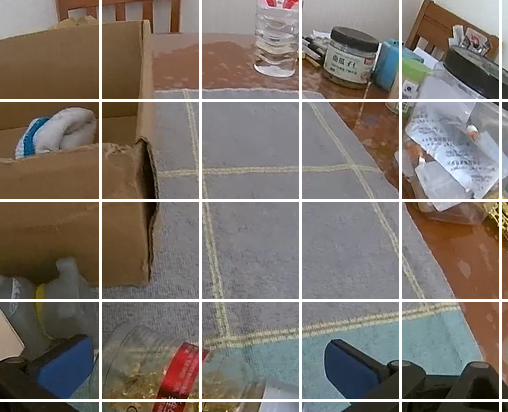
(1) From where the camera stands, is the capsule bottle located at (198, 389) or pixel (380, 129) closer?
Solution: capsule bottle located at (198, 389)
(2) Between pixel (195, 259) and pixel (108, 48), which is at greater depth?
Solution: pixel (108, 48)
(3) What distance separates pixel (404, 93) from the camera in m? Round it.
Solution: 0.43
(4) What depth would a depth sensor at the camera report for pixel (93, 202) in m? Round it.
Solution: 0.15
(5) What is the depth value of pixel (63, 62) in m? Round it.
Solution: 0.28
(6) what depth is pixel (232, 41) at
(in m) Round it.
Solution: 0.58
